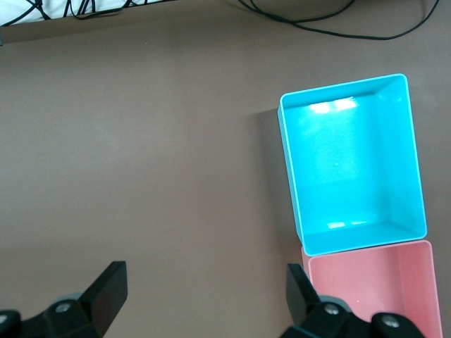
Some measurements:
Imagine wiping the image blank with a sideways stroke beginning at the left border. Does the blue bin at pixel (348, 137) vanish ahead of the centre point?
no
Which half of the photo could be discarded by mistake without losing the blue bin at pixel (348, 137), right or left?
left
